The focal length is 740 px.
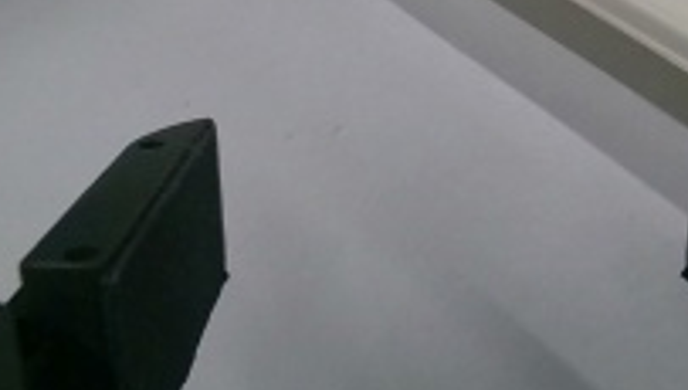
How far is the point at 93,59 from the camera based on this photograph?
17.1cm

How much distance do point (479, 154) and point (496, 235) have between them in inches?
0.75

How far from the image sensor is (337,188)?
14.9 cm

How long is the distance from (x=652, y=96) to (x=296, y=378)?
96mm

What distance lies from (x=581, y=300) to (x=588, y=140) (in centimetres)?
3.6

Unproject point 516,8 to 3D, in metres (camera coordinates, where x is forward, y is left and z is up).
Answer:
(0.172, -0.042, 0.045)

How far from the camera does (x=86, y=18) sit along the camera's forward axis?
0.583 feet

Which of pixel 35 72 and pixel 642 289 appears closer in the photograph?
pixel 642 289

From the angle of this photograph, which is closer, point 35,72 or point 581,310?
point 581,310

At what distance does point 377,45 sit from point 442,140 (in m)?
0.031

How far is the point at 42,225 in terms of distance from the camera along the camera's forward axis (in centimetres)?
14.9

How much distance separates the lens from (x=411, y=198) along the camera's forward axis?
0.482ft

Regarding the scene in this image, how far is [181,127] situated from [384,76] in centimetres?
7.6

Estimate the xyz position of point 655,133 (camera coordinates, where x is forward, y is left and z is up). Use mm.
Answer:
(152, -66, 13)

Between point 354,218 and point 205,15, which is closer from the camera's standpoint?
point 354,218

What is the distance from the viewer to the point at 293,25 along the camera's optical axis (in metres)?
0.174

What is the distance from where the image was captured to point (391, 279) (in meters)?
0.138

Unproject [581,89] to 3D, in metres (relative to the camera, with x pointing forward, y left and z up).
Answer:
(0.159, -0.053, 0.023)

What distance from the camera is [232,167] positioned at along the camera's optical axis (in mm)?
153

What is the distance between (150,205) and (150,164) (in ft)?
0.034

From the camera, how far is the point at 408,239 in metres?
0.142

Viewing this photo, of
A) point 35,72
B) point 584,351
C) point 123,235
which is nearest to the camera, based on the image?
point 123,235

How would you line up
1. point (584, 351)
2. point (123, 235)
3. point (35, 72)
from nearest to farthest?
point (123, 235), point (584, 351), point (35, 72)
